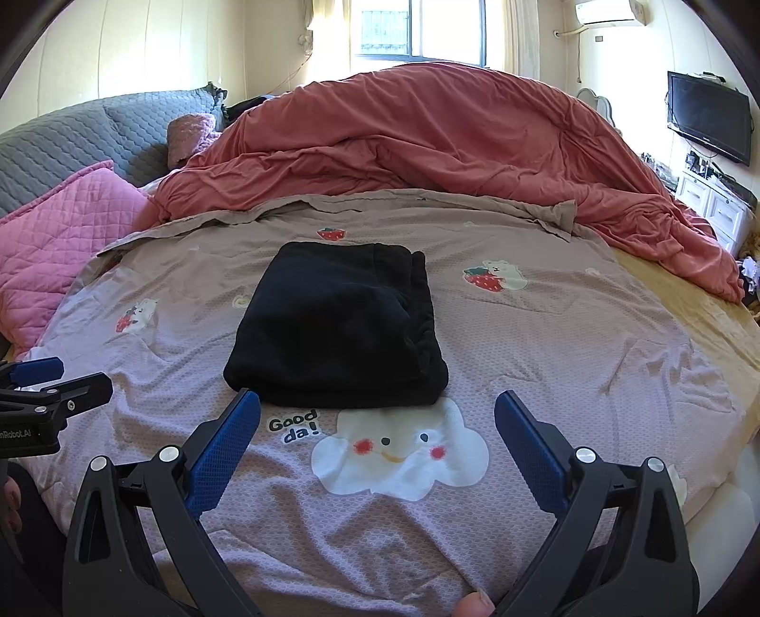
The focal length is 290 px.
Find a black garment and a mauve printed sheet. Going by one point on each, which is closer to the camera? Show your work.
Black garment: pixel (336, 328), depth ≈ 26.2 cm
Mauve printed sheet: pixel (344, 510), depth ≈ 17.2 cm
Comparison: 17.2 < 26.2
Closer to the camera: mauve printed sheet
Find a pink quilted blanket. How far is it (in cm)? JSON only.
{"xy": [439, 127], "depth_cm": 63.3}
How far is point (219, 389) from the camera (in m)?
0.258
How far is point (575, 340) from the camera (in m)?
0.298
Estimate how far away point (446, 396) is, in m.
0.250
